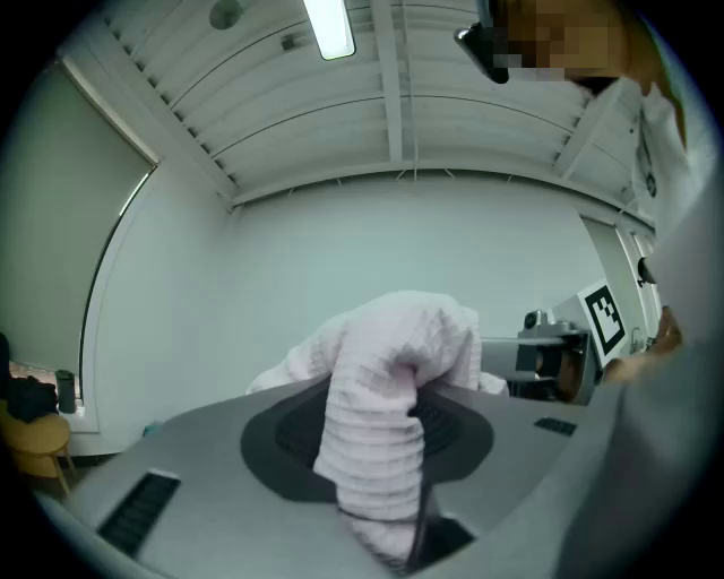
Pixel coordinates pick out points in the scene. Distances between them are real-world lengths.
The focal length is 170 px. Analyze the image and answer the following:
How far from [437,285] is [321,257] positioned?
2.824 ft

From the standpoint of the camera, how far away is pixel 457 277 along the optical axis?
1.06 meters

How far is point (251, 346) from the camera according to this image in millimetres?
1156

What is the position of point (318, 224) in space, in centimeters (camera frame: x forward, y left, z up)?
(139.6, 38.1, 55.4)

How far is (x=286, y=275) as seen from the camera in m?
1.29

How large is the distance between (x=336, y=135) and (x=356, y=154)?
0.863ft

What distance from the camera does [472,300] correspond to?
1.00 m

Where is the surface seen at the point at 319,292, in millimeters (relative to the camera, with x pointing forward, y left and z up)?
(1194, 307, -27)

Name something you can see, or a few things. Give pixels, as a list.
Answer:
- white slatted ceiling (396, 102)
- ribbed fabric (378, 435)

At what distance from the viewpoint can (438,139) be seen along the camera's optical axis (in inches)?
43.24

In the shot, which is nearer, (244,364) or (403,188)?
(244,364)

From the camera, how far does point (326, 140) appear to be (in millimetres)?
1244

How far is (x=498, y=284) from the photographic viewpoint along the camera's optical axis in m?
0.99

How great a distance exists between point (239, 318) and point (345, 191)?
58.09 inches

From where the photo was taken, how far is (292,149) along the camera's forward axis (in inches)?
51.25

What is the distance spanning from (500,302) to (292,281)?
59.06 inches
